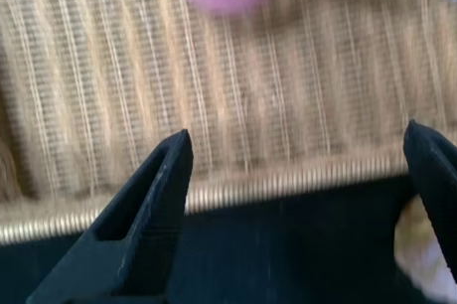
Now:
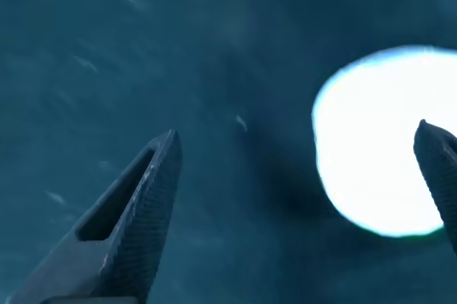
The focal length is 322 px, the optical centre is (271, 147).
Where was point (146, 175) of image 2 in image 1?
on the gripper
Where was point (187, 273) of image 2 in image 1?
out of view
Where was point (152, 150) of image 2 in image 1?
on the gripper
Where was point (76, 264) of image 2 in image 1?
on the gripper
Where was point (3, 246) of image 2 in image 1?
out of view
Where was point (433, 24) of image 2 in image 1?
out of view
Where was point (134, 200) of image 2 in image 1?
on the gripper
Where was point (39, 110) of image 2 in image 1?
out of view
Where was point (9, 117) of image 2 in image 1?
out of view
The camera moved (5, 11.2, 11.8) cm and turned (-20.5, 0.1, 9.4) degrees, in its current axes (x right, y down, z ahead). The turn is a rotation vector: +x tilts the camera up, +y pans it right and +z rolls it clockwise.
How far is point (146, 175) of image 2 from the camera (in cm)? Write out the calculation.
Match in image 1: it moves with the camera, so can't triangulate
Depth by eye ≈ 9.4 cm
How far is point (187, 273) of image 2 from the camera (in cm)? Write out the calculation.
Match in image 1: out of view, so can't triangulate
Depth by eye ≈ 22.9 cm
